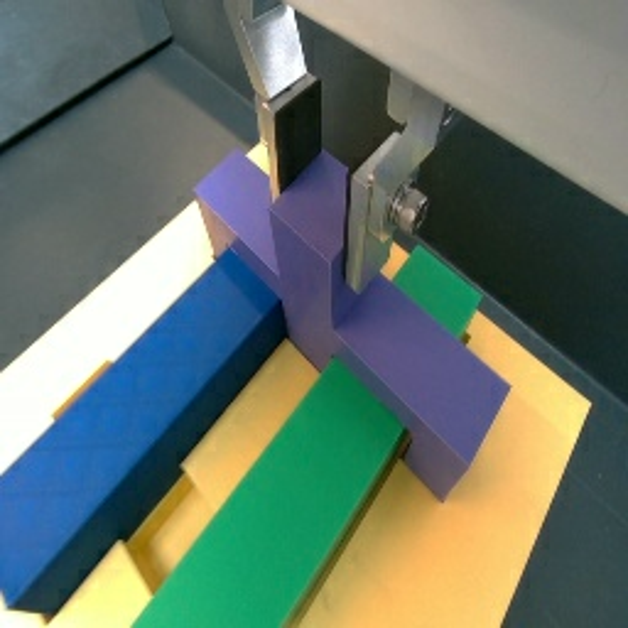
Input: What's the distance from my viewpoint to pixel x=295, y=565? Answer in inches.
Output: Around 5.1 in
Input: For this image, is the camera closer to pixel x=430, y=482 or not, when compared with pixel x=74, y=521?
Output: Nope
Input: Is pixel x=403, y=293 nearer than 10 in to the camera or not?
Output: Yep
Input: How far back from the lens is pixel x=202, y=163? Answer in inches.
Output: Around 13.4 in
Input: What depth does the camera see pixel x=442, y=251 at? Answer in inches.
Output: Around 11.5 in
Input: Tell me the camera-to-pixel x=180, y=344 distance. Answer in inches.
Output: Around 6.7 in
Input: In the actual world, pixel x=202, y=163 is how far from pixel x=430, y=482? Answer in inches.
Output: Around 10.9 in
